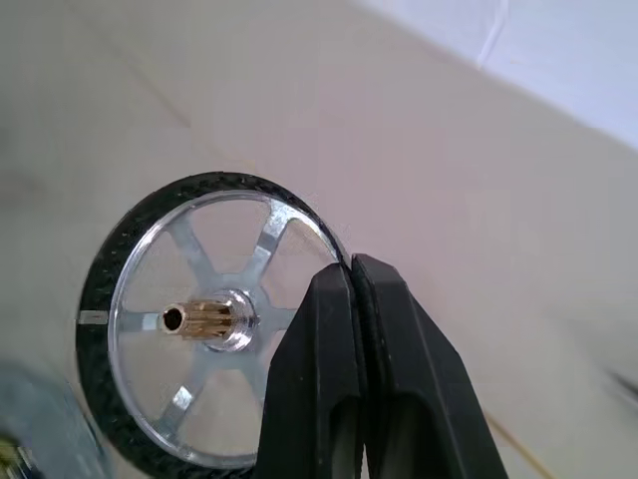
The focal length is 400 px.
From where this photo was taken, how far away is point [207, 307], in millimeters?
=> 99 millimeters
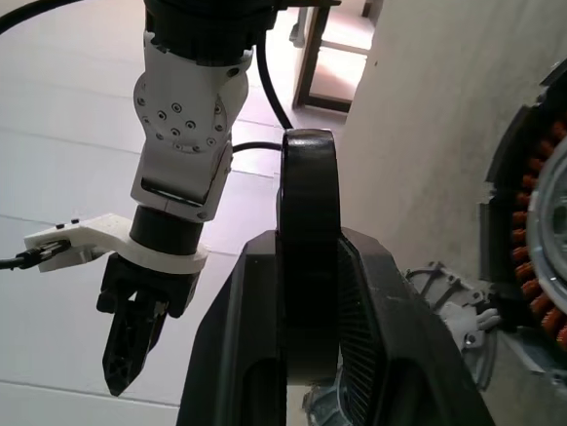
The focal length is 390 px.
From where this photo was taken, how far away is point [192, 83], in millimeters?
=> 166 millimeters
